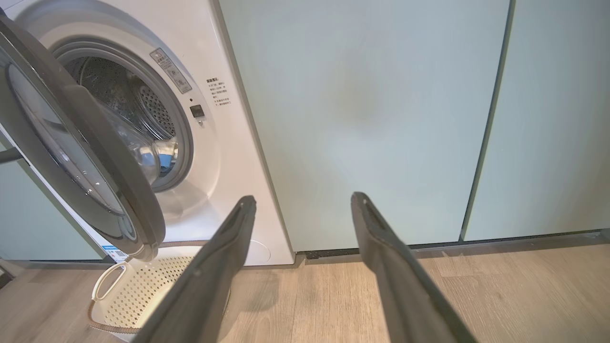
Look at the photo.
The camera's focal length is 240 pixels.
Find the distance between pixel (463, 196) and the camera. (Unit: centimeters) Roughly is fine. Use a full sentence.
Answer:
Along the camera's viewing axis, pixel (463, 196) is 49 centimeters out.
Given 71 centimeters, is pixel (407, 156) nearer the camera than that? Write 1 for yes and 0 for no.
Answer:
1
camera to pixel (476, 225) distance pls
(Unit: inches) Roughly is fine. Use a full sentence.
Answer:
The distance from the camera to pixel (476, 225) is 21 inches.
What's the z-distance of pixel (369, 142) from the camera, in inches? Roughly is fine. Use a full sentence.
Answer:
The range from the camera to pixel (369, 142) is 17 inches.
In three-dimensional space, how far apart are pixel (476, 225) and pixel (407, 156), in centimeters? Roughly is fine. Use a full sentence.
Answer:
From pixel (476, 225) to pixel (407, 156) it is 27 centimeters.
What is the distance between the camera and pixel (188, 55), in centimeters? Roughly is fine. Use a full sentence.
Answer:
The distance from the camera to pixel (188, 55) is 38 centimeters.
